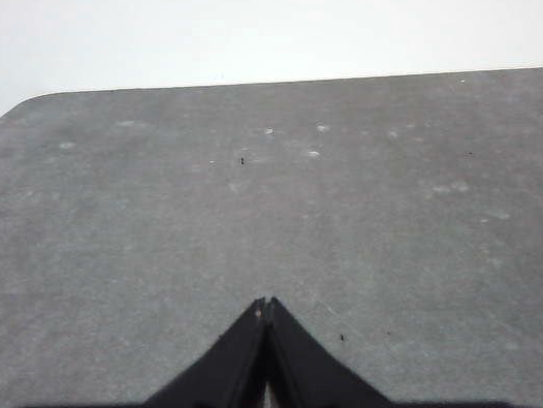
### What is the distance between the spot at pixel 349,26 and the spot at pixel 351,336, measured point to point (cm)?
approx 54.3 cm

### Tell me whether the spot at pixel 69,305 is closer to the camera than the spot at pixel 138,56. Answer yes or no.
yes

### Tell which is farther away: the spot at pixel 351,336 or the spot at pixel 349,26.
The spot at pixel 349,26 is more distant.

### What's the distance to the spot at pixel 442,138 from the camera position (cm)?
Maybe 51.6 cm.

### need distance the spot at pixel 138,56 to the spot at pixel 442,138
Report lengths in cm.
Looks like 45.1 cm.

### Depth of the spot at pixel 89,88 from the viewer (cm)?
Estimated at 72.2 cm.

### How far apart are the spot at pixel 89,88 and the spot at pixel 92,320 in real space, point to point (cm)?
Looks like 52.1 cm.

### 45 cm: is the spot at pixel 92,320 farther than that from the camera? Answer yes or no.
no

